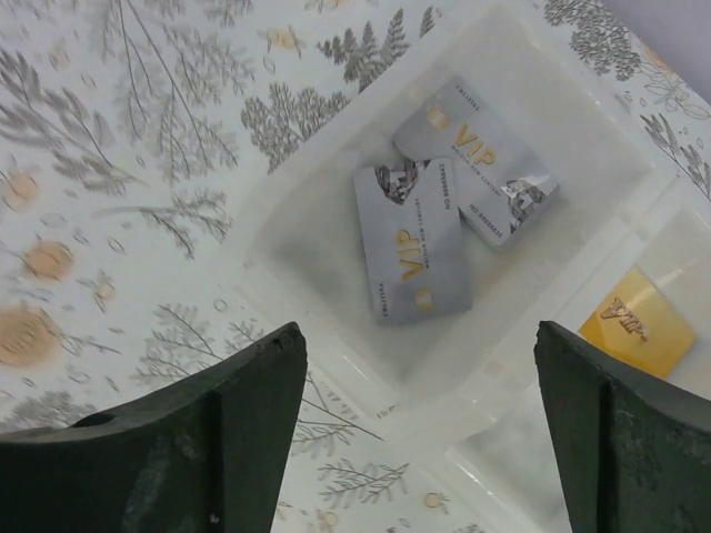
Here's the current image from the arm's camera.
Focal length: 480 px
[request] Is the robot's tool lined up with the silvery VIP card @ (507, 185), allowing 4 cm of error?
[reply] no
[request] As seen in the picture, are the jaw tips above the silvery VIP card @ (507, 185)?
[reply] no
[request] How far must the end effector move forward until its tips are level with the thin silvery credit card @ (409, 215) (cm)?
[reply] about 11.1 cm
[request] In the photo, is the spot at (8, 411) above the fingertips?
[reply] no
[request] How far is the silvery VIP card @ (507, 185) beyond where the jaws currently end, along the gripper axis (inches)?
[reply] about 5.2 in
